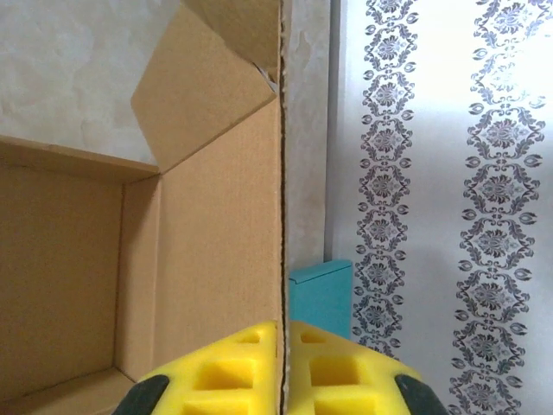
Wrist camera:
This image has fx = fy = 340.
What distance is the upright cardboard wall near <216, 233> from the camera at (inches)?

approx. 6.6 inches

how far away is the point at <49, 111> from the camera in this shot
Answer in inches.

approx. 8.8 inches

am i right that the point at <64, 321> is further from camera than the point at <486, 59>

nope

